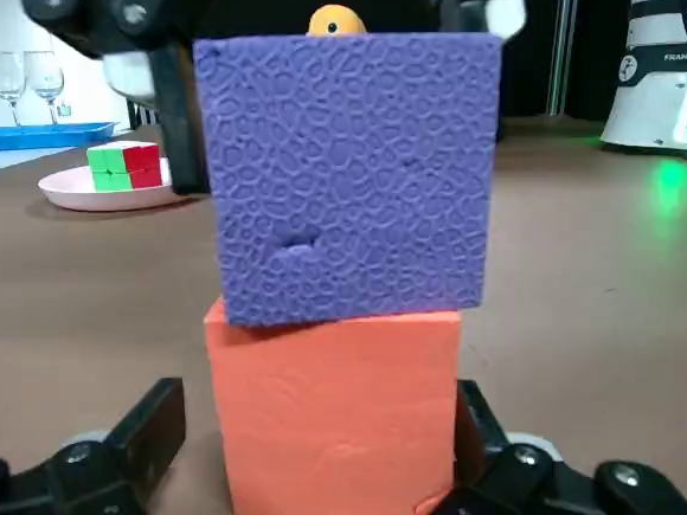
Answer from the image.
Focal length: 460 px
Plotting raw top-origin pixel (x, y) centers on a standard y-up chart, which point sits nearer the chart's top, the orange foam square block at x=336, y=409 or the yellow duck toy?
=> the orange foam square block
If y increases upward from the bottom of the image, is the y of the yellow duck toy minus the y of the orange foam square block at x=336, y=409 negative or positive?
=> positive
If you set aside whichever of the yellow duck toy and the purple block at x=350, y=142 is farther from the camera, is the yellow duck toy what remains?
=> no
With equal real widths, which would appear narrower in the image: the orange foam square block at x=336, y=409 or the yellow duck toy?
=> the yellow duck toy
